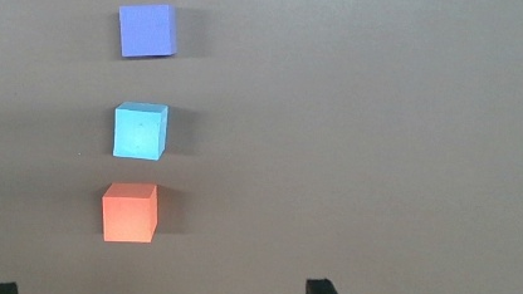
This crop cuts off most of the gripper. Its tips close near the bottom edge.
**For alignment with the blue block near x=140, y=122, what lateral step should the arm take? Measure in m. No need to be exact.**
0.05 m left

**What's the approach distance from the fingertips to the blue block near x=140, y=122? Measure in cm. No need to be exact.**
44 cm

